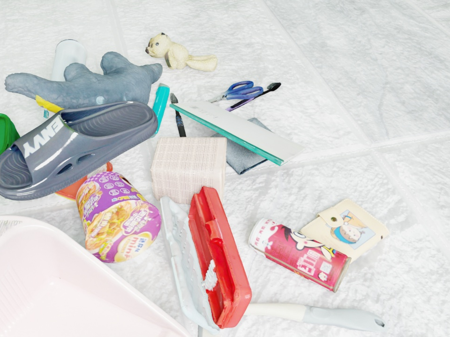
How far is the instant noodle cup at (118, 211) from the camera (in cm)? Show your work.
Endpoints: (115, 172), (115, 262)
Physical size ≈ 13.1 cm
Size in the image = 262 − 172 = 90 px
Focal length ≈ 430 px
Depth = focal length × physical size ÷ size in the image = 430 × 13.1 ÷ 90 = 62.6 cm
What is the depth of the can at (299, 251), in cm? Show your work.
Endpoints: (252, 229), (344, 275)
Physical size ≈ 14.3 cm
Size in the image = √((344 − 252)² + (275 − 229)²) = 103 px
Depth = focal length × physical size ÷ size in the image = 430 × 14.3 ÷ 103 = 59.7 cm
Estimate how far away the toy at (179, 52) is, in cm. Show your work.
Endpoints: (148, 42), (212, 71)
Physical size ≈ 15.3 cm
Size in the image = √((212 − 148)² + (71 − 42)²) = 70 px
Depth = focal length × physical size ÷ size in the image = 430 × 15.3 ÷ 70 = 94.0 cm
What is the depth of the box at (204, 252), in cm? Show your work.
Endpoints: (193, 194), (228, 328)
Physical size ≈ 18.2 cm
Size in the image = √((228 − 193)² + (328 − 194)²) = 138 px
Depth = focal length × physical size ÷ size in the image = 430 × 18.2 ÷ 138 = 56.7 cm
